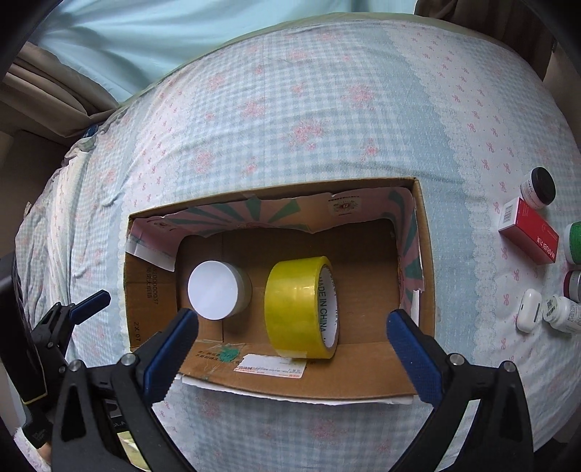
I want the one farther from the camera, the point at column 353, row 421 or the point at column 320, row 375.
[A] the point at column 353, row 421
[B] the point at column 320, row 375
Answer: A
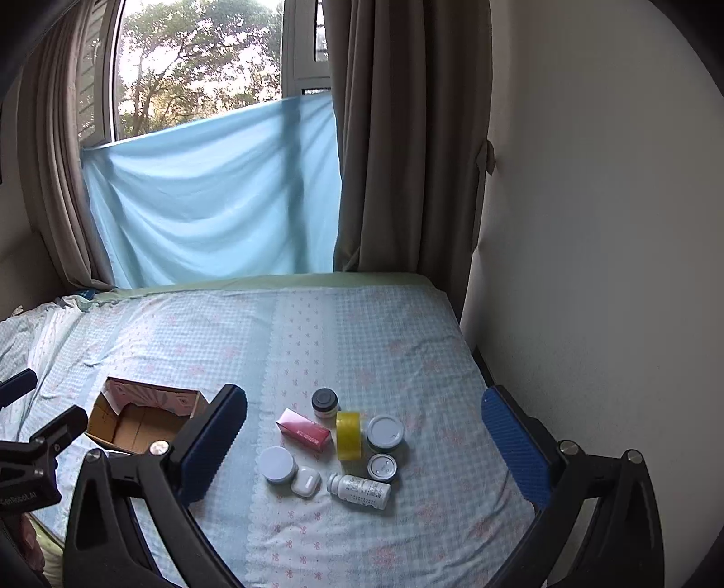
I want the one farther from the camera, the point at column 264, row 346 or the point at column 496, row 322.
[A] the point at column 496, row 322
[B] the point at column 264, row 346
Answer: A
